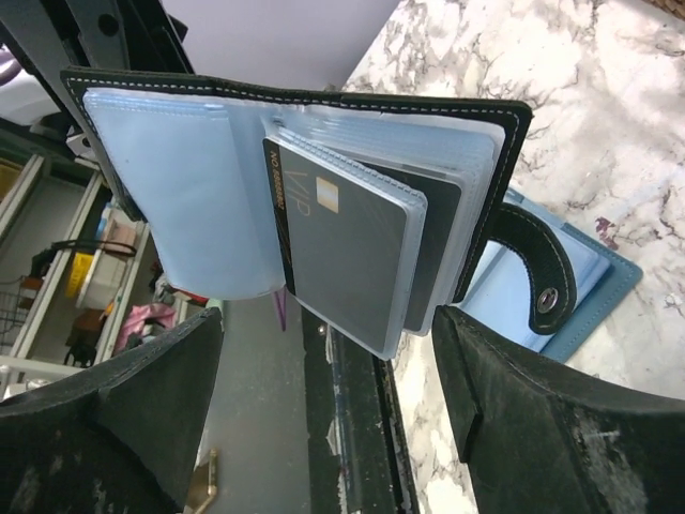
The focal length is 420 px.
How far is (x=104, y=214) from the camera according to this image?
8.050 ft

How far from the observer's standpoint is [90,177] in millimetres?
2560

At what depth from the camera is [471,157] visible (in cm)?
11.3

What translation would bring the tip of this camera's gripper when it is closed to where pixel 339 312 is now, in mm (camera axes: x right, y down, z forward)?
(3, 1, 20)

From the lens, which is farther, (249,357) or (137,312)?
(137,312)

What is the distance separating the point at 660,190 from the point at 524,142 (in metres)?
0.115

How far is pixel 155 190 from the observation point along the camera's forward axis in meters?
0.157

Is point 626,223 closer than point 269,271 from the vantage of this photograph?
No

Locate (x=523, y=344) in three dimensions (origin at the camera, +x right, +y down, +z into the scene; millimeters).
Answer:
(114, 54, 267)

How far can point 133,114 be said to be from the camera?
13.9 cm

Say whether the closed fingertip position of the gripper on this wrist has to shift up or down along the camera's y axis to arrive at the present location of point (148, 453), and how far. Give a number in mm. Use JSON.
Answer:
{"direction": "down", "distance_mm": 24}

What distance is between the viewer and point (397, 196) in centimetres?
11.7

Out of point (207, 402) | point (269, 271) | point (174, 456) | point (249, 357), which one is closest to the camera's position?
point (174, 456)

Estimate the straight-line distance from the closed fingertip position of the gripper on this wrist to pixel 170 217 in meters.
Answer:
0.075

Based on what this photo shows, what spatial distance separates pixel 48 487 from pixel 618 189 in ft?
0.971

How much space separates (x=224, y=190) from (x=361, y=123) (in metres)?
0.057

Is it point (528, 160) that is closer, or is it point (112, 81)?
point (112, 81)

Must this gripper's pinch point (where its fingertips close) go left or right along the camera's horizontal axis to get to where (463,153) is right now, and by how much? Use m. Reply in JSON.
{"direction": "right", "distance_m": 0.038}

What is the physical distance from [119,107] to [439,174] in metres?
0.108

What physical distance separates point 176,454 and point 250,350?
60.4cm

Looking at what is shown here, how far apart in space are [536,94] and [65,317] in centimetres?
249.0

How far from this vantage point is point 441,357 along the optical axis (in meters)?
0.147

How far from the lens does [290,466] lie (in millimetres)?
475

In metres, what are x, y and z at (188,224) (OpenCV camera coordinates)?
(-0.062, -0.014, 0.165)

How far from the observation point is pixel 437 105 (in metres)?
0.111

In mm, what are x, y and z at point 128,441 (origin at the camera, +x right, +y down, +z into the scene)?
(-44, 37, 84)

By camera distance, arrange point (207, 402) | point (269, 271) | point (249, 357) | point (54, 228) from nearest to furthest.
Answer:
point (207, 402) < point (269, 271) < point (249, 357) < point (54, 228)
